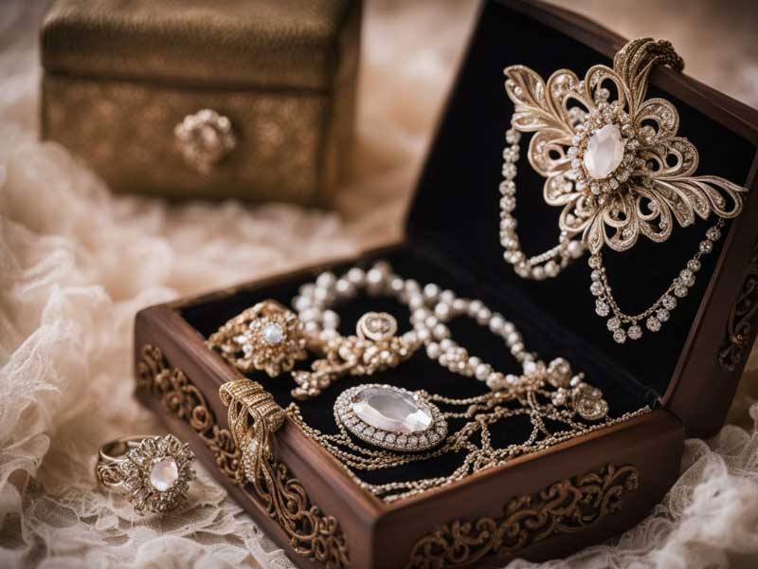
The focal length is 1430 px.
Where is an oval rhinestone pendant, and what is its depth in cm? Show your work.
Pixel: (390, 417)
Opposite edges: (334, 403), (446, 432)
Apparent size = sqrt((446 - 334)^2 + (432 - 403)^2) = 116 px
Physical size ≈ 2.9 cm
Depth = focal length * physical size / apparent size = 1430 * 2.9 / 116 = 35.8 cm
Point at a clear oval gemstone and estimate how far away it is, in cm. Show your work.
Pixel: (390, 410)
Opposite edges: (352, 399), (431, 421)
Apparent size = sqrt((431 - 352)^2 + (421 - 399)^2) = 82 px
Physical size ≈ 2.1 cm
Depth = focal length * physical size / apparent size = 1430 * 2.1 / 82 = 36.6 cm
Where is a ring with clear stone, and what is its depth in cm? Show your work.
Pixel: (147, 470)
Opposite edges: (98, 461), (191, 479)
Apparent size = sqrt((191 - 98)^2 + (479 - 461)^2) = 95 px
Physical size ≈ 2.5 cm
Depth = focal length * physical size / apparent size = 1430 * 2.5 / 95 = 37.6 cm
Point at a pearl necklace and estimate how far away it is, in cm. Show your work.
Pixel: (424, 333)
Opposite edges: (293, 304), (600, 393)
Apparent size = sqrt((600 - 293)^2 + (393 - 304)^2) = 320 px
Physical size ≈ 9.0 cm
Depth = focal length * physical size / apparent size = 1430 * 9.0 / 320 = 40.2 cm
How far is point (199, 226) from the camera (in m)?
0.492
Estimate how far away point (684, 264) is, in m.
0.373
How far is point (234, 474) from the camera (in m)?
0.372
